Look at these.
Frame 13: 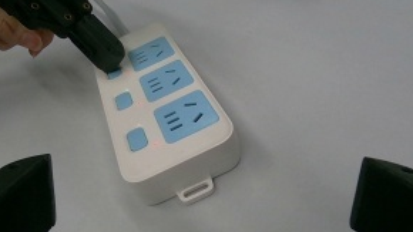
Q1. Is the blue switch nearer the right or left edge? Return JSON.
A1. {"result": "left"}

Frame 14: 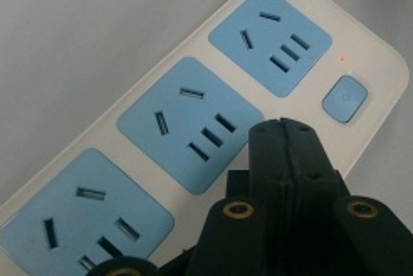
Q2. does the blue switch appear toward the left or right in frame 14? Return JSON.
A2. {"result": "right"}

